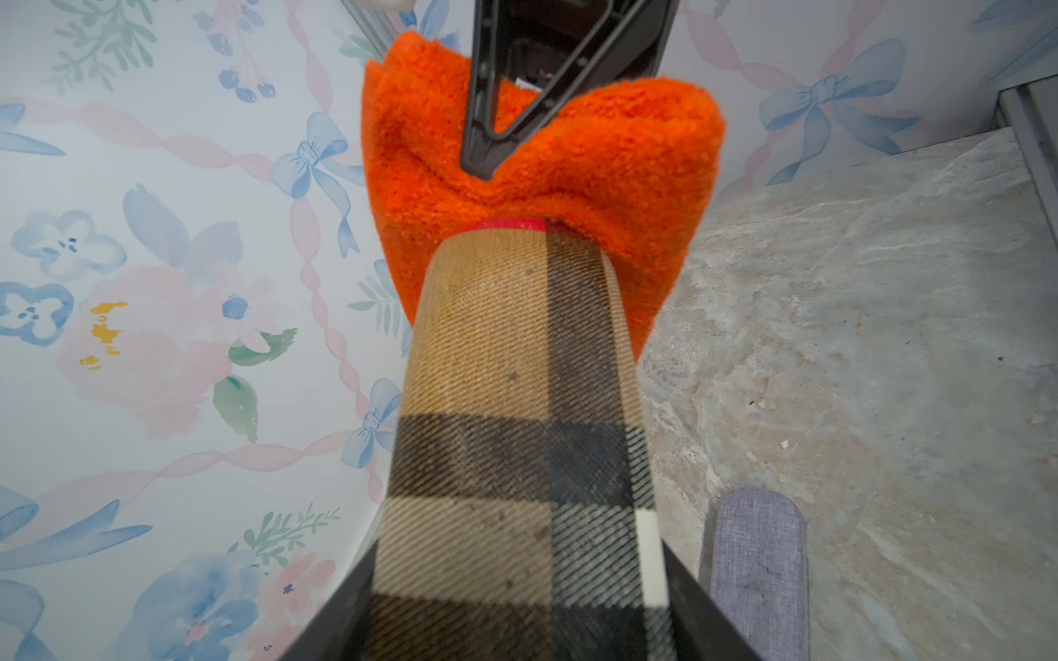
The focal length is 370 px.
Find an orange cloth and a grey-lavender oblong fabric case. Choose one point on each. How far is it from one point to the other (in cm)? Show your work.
Orange cloth: pixel (573, 172), depth ≈ 10.5 cm
Grey-lavender oblong fabric case: pixel (759, 573), depth ≈ 27.8 cm
Gap in the image plane ≈ 26.6 cm
Depth gap = 27.8 - 10.5 = 17.3 cm
Distance = √(gap in the image plane² + depth gap²) = √(26.6² + 17.3²) = 31.7 cm
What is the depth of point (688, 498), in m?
0.366
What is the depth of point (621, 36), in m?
0.116
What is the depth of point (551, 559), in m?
0.068
